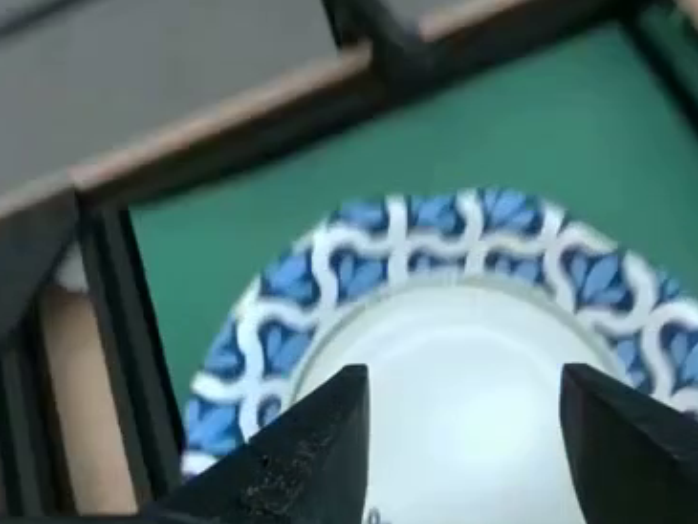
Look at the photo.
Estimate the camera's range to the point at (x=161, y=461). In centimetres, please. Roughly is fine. 24 centimetres.
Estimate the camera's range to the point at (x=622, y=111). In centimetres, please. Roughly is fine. 26 centimetres.
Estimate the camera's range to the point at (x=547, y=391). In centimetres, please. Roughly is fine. 22 centimetres.
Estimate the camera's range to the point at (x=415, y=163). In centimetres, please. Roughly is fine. 27 centimetres.
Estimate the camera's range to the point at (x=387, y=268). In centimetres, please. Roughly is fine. 23 centimetres.
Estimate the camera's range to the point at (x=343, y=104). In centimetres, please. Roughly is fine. 28 centimetres.
